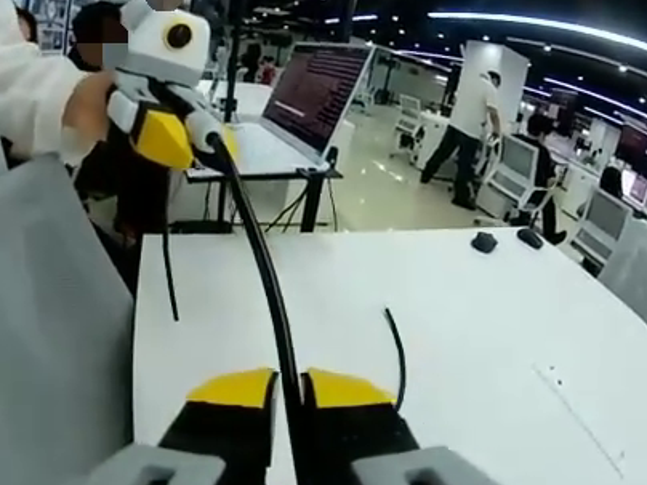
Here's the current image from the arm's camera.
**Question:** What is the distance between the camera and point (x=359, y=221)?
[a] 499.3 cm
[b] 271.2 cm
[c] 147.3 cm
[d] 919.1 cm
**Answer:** b

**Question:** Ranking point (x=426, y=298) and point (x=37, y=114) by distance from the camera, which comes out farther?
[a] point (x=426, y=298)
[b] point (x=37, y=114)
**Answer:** a

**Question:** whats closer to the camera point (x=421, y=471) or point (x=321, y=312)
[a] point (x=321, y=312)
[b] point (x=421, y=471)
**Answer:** b

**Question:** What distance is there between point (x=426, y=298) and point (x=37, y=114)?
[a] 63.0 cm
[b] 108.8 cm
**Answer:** a

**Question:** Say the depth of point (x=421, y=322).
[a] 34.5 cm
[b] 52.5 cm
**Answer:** b

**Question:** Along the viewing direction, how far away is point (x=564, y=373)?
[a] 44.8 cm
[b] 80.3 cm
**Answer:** a

